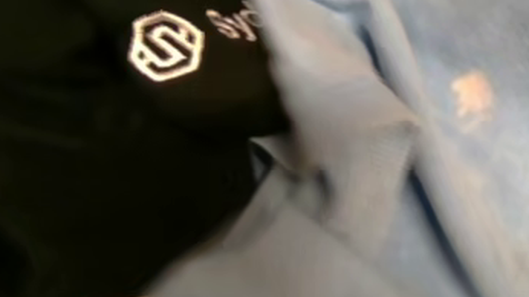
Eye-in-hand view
[INFO] the small white logo at x=168, y=39 width: 0.017 m
